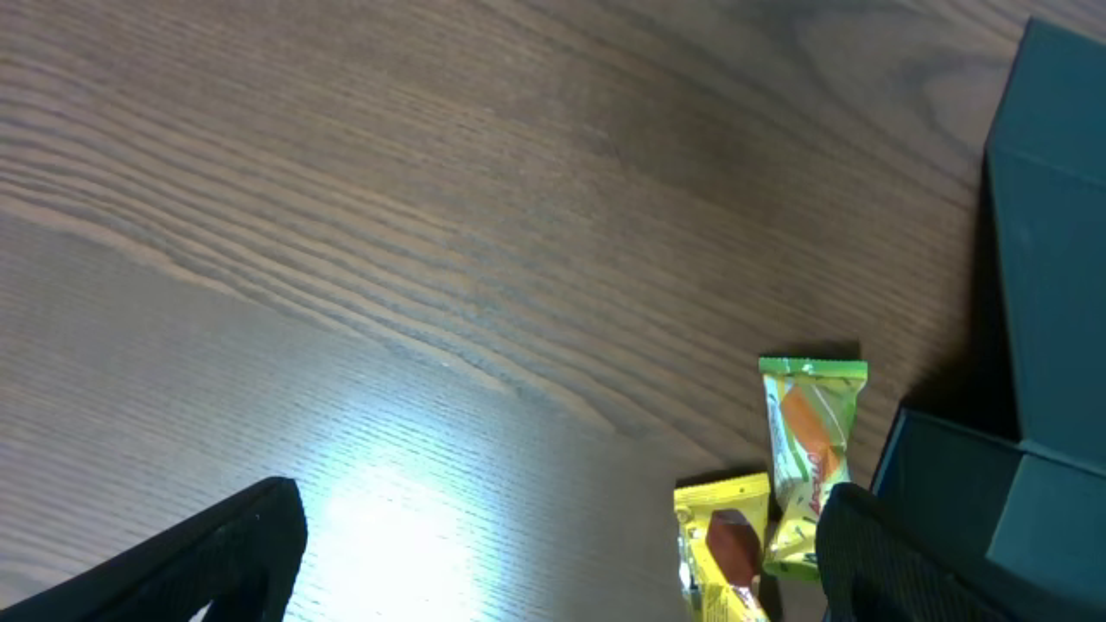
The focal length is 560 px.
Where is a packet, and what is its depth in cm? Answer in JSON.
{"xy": [813, 387], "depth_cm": 30.8}
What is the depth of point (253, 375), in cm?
31.2
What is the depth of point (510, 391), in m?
0.32
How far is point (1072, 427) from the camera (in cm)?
25.3
